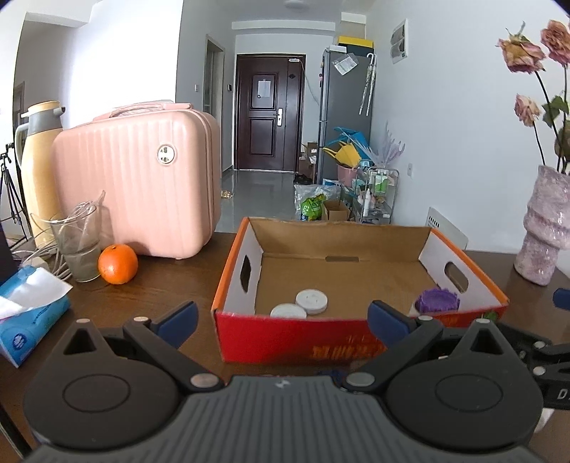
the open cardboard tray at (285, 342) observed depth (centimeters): 22.1
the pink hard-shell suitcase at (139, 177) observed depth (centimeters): 33.4
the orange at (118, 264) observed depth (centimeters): 31.8
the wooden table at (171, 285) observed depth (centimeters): 34.8
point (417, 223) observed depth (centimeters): 146.2
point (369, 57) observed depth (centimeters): 223.9
